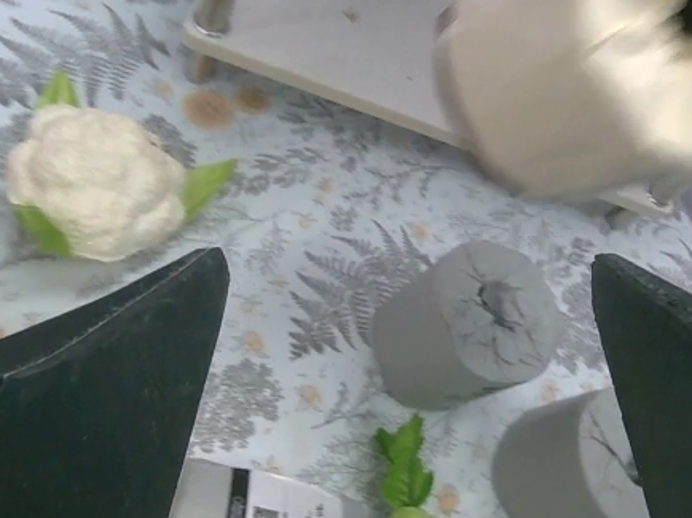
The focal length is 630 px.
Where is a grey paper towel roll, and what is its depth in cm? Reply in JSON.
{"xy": [474, 329], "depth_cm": 41.9}
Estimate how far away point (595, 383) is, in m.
0.58
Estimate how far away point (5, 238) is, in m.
0.42
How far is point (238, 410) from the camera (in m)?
0.44
